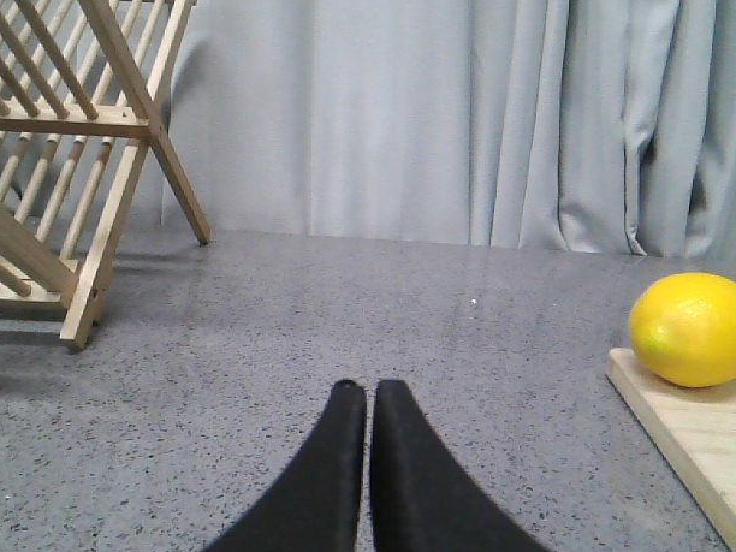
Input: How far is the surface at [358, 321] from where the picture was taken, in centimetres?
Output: The camera is 47.2 centimetres from the surface at [358, 321].
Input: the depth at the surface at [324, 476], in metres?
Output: Looks like 0.080 metres.
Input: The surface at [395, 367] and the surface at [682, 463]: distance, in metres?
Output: That's roughly 0.174 metres.
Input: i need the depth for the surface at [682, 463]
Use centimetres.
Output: Its depth is about 29.4 centimetres.
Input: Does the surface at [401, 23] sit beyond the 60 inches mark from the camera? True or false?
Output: False.
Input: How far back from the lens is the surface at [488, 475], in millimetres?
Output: Depth: 294 millimetres.
